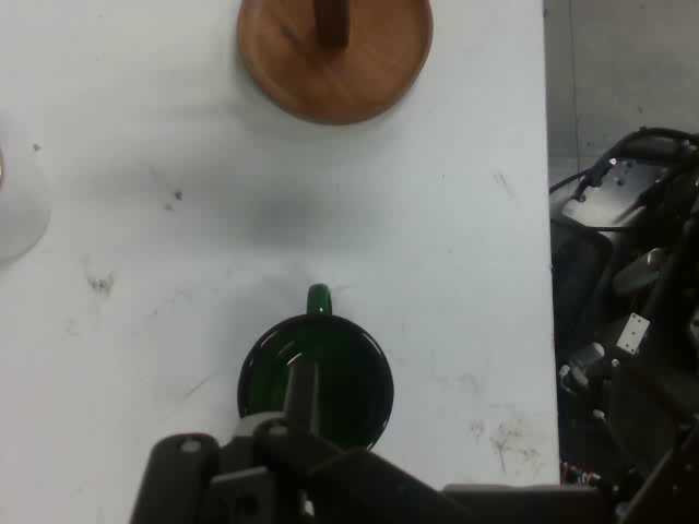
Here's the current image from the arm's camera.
the spot at (x=457, y=187)/the spot at (x=668, y=269) farther from lens: The spot at (x=668, y=269).
closest between the spot at (x=588, y=64) and the spot at (x=370, y=43): The spot at (x=370, y=43).
the spot at (x=15, y=462) depth: 46 centimetres.
viewer distance to the spot at (x=54, y=443): 46 centimetres.
